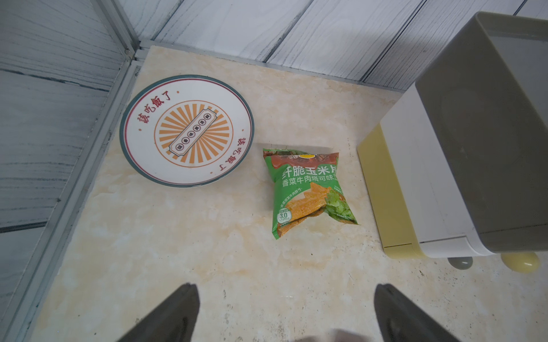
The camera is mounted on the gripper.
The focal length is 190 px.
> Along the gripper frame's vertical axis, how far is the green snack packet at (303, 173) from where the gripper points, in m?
Shift 0.028 meters down.
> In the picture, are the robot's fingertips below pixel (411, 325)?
No.
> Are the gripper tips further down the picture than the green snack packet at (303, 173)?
Yes.
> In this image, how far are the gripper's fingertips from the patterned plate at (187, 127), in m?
Close to 0.304 meters.
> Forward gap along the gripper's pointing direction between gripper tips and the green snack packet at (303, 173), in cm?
It's 18.8 centimeters.
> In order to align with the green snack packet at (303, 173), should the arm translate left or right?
Right, as far as I can tell.
